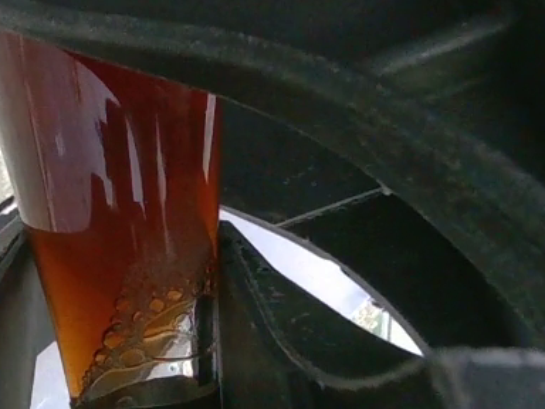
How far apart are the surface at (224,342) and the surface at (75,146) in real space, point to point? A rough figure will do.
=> 5 cm
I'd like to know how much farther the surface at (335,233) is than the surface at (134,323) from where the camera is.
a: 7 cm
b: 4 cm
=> b
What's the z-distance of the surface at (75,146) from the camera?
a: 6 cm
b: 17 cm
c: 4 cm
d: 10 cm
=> d
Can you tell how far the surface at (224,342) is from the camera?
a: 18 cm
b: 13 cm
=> b
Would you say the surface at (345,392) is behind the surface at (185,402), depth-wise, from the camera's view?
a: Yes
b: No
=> b
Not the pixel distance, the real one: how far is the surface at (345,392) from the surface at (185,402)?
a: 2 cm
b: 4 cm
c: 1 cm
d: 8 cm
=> d
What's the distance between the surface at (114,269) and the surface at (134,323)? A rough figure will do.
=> 1 cm
